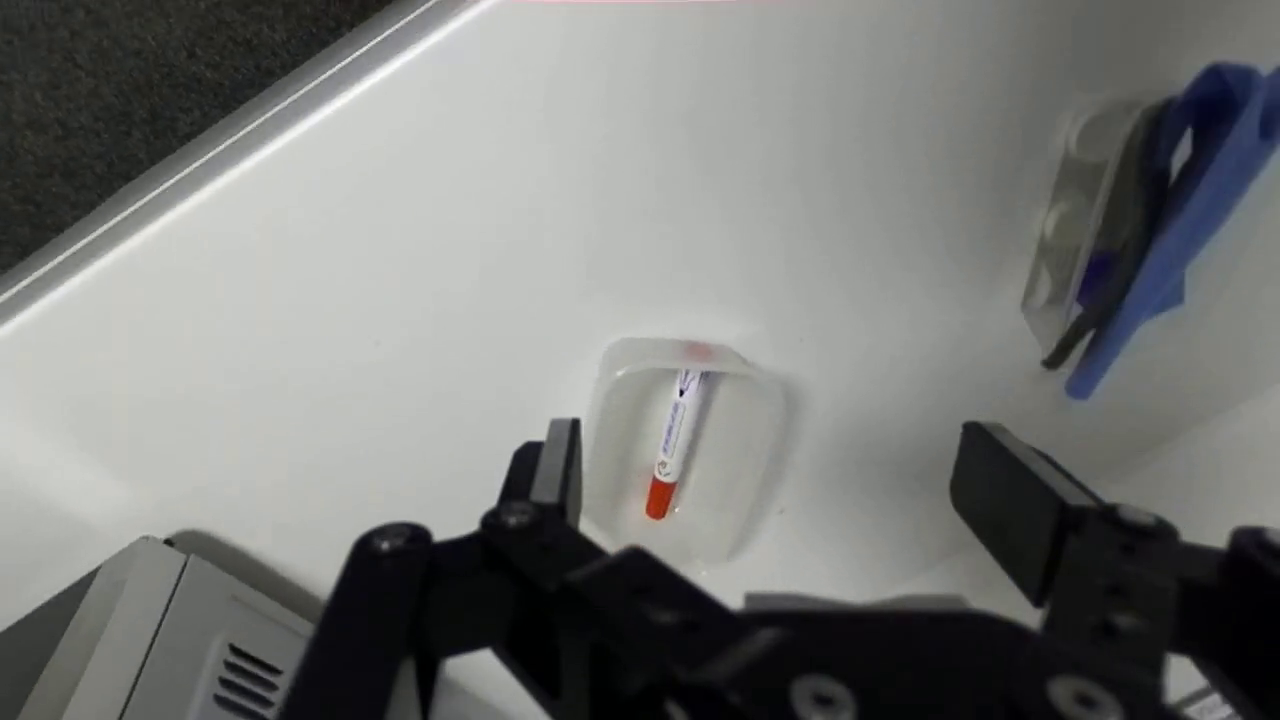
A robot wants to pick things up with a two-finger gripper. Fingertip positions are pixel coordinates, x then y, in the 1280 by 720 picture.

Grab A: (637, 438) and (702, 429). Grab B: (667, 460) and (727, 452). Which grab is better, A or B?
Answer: A

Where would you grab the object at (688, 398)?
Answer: [[638, 440], [701, 430]]

